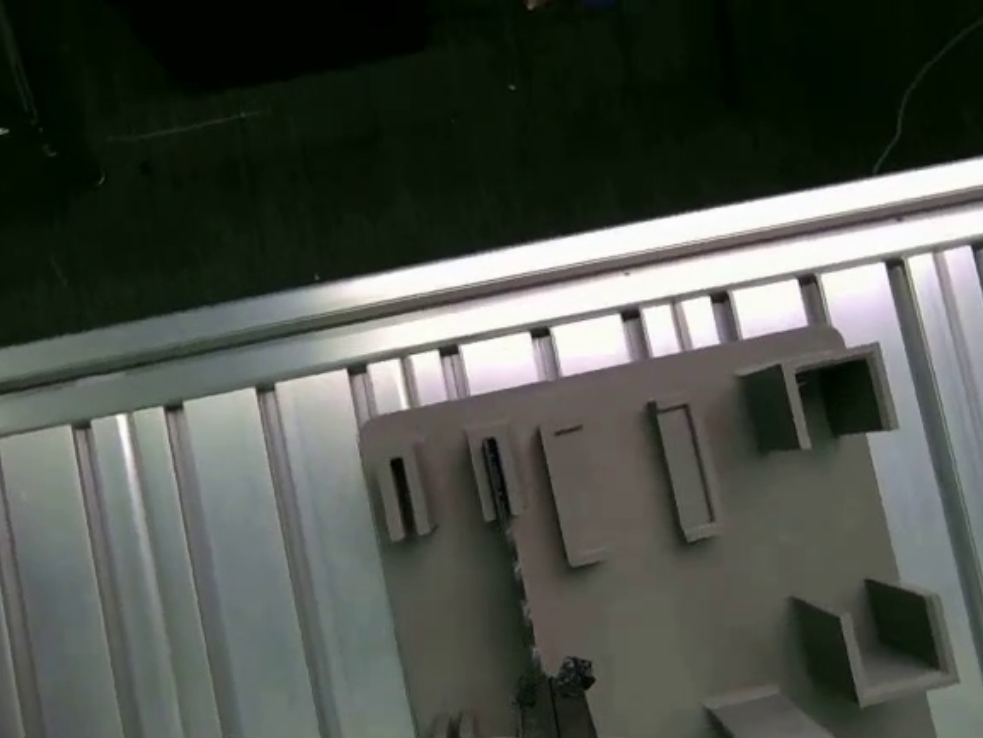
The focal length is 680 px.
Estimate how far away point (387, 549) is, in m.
0.277
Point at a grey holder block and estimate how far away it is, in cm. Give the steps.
Position in the image: (898, 660)
Endpoints: (806, 659), (943, 623)
Size in pixels = √((943 − 806)² + (659 − 623)²) = 142 px
Real size ≈ 5.1 cm
Distance from the camera = focal length × real size ÷ size in pixels = 680 × 5.1 ÷ 142 = 24.4 cm
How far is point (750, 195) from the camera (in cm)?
113.6
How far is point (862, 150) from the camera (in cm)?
115.1
